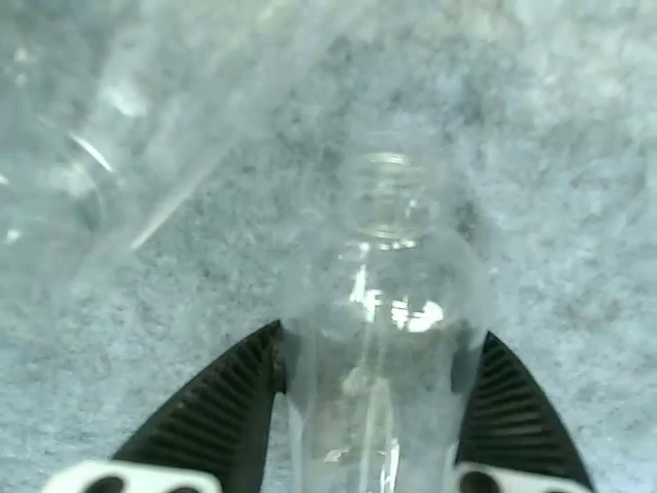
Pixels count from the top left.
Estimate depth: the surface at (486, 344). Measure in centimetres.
about 11 cm
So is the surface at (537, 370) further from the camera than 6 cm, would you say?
yep
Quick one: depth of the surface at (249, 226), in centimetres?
about 11 cm
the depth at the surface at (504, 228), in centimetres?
about 11 cm
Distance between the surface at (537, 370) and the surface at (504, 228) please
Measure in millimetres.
about 51 mm
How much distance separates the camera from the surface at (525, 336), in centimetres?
about 12 cm
